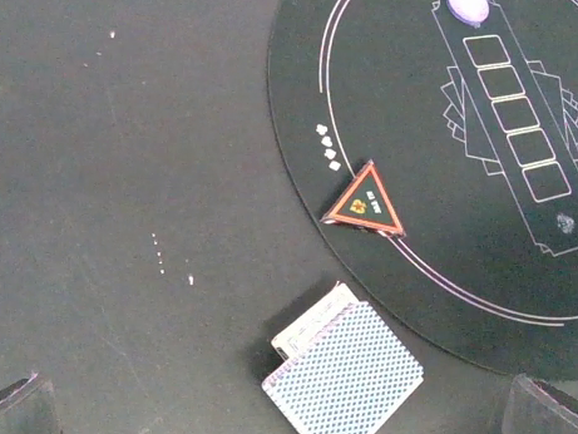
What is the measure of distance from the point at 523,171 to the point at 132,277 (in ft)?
1.161

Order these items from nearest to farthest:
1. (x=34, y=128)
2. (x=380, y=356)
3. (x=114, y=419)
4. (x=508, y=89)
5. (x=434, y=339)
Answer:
(x=114, y=419) → (x=380, y=356) → (x=34, y=128) → (x=434, y=339) → (x=508, y=89)

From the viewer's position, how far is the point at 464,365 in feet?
1.233

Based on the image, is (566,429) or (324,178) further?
(324,178)

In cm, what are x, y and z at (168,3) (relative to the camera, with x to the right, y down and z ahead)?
(-10.0, -17.7, 41.0)

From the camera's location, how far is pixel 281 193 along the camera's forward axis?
0.382m

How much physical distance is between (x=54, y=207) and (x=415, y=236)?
0.272 metres

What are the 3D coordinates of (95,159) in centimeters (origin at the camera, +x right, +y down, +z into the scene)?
(-13.8, -4.1, 35.0)

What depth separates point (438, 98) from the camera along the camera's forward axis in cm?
45.6

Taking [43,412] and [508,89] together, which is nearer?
[43,412]

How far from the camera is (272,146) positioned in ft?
1.292

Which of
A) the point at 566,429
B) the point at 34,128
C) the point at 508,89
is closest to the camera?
the point at 566,429

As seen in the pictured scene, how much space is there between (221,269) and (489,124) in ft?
0.942

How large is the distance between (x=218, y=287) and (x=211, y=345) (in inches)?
1.58

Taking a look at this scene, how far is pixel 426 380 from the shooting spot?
14.33 inches

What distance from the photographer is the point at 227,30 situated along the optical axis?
0.418m

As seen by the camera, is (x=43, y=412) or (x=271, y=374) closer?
(x=43, y=412)

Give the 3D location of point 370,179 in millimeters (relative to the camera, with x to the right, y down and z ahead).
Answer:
(64, -29, 394)

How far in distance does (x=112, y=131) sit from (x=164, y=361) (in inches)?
6.71

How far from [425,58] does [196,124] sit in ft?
0.757

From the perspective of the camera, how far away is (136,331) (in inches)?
12.57

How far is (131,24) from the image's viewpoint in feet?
1.293

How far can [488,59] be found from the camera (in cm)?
49.1
